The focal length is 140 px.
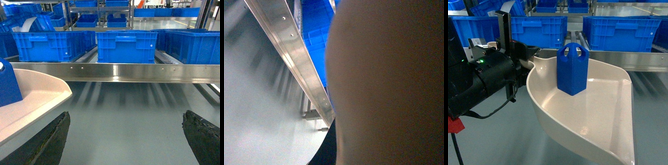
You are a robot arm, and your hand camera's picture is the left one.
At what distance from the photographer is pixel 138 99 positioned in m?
1.07

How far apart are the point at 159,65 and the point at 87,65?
0.37 m

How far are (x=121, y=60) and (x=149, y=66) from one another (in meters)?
0.16

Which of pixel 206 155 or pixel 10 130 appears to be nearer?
pixel 206 155

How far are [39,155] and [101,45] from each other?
2.352 feet

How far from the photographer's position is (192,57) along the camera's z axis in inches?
27.90

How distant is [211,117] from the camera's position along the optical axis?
0.89 m

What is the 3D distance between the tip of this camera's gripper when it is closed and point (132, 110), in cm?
88.4

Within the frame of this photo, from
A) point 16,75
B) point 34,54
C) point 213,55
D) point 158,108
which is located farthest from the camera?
point 158,108

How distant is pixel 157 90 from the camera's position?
1.17 metres

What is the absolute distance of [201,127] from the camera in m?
0.08

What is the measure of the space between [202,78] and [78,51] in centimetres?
77.9

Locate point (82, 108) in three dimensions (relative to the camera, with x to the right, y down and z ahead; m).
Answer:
(-0.215, 0.166, 1.000)

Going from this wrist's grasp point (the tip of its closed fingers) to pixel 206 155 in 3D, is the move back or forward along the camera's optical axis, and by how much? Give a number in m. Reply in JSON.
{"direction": "back", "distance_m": 0.024}

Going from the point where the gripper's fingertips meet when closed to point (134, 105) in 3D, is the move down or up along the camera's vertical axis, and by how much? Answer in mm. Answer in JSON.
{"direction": "down", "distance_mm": 122}

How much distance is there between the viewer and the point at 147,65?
697 millimetres

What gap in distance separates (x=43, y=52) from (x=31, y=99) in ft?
1.99

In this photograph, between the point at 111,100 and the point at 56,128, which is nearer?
the point at 56,128

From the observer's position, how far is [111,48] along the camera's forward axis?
74.0cm

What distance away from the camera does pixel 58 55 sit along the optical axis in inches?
31.68

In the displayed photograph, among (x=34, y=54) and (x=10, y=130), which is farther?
(x=34, y=54)

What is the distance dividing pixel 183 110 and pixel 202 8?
96.0 centimetres

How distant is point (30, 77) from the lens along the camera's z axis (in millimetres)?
308

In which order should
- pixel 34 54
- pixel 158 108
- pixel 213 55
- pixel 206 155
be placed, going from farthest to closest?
1. pixel 158 108
2. pixel 34 54
3. pixel 213 55
4. pixel 206 155

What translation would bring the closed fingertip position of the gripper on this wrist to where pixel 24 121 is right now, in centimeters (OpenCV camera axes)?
(-15.2, 3.6, 12.1)

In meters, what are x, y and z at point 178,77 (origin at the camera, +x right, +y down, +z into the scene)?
(0.348, -0.039, 0.721)

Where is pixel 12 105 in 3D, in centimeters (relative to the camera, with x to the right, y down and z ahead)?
(-19.9, 4.0, 27.2)
